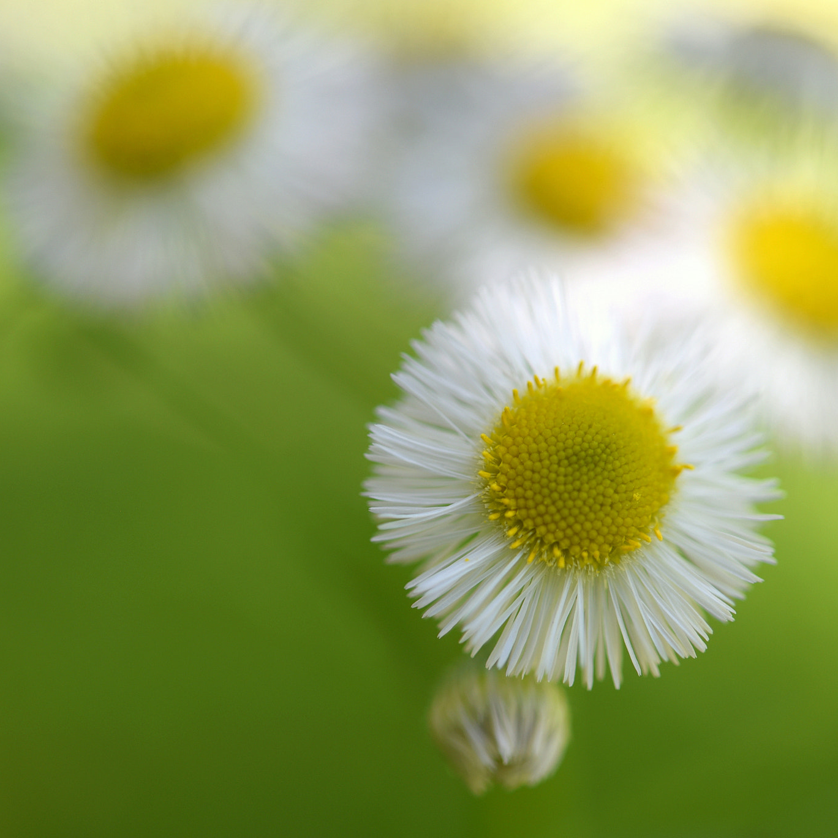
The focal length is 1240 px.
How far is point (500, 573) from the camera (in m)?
0.049
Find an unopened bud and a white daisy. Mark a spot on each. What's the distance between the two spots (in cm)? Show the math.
Unopened bud: pixel (500, 728), depth ~ 5.1 cm
White daisy: pixel (565, 487), depth ~ 4.9 cm
Difference in the image plane ~ 1.0 cm
Depth difference = 5.1 - 4.9 = 0.2 cm
Straight-line distance = sqrt(difference in the image plane**2 + depth difference**2) = sqrt(1.0**2 + 0.2**2) = 1.0 cm
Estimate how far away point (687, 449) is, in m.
0.052
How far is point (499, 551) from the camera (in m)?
0.049
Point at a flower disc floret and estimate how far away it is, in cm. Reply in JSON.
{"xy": [577, 469], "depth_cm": 4.9}
